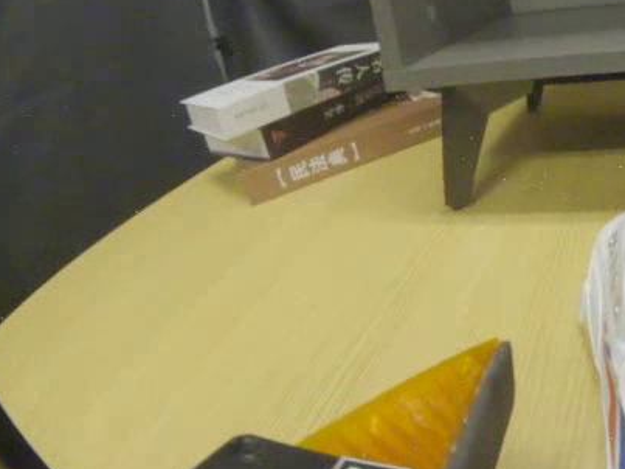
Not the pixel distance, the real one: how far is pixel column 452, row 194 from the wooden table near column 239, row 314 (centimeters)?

19.5

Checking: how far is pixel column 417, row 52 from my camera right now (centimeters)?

32.5

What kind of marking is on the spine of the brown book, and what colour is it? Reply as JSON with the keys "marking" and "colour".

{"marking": "Chinese characters in brackets", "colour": "white"}

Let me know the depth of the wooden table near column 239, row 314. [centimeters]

37.4

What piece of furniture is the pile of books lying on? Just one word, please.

Table

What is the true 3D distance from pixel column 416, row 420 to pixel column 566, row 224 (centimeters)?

25.9

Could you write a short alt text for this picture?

A gripper with an orange-padded finger reaches over a pale wooden table holding stacked books and a dark grey object with legs.

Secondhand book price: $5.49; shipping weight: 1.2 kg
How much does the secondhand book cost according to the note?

The secondhand book costs $5.49.

